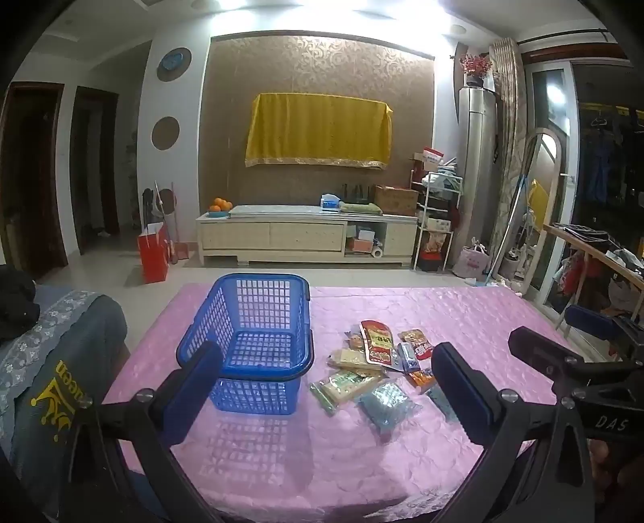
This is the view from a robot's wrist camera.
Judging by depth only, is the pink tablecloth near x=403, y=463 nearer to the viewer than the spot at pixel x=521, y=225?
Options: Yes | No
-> Yes
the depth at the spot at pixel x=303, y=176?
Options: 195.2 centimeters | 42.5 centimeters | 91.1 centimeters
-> 195.2 centimeters
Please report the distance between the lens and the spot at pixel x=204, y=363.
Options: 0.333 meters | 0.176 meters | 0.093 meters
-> 0.093 meters
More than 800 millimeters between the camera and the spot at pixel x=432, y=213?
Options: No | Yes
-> Yes
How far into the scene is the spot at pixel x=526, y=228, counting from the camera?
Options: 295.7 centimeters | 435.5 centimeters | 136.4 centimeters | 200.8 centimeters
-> 200.8 centimeters
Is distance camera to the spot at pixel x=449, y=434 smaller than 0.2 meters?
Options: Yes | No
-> No
